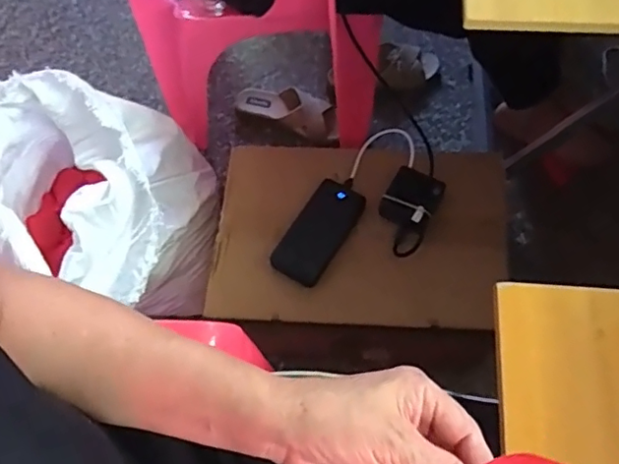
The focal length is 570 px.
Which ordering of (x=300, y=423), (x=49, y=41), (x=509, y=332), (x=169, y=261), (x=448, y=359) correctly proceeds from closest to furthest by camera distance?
(x=300, y=423)
(x=509, y=332)
(x=448, y=359)
(x=169, y=261)
(x=49, y=41)

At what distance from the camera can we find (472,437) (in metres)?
0.312

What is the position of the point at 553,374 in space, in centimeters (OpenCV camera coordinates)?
(17.9, 10.4, 41.5)

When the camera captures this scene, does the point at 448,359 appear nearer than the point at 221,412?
No

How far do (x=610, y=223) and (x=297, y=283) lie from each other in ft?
2.007

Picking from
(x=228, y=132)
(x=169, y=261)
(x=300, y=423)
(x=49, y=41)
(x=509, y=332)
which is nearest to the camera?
(x=300, y=423)

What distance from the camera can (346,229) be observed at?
2.685 ft

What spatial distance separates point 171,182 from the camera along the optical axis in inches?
34.67

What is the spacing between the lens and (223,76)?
1.217 m

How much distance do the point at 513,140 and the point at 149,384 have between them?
0.912 metres

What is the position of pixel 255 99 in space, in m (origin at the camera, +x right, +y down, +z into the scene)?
(-0.109, -0.266, 1.146)

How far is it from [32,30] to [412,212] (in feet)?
3.162

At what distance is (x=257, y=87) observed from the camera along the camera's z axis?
47.40 inches

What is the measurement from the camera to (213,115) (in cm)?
115.5

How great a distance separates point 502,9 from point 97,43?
99.4 centimetres

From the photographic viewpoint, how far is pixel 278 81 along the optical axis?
1.206m

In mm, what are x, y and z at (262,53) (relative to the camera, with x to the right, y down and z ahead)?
(-104, -395, 1261)

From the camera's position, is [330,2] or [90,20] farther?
[90,20]

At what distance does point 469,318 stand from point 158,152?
515 mm

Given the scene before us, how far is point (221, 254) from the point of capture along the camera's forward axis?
2.661ft

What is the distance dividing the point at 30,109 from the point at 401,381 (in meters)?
0.675

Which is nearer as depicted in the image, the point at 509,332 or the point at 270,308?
the point at 509,332

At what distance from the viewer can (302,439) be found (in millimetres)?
300
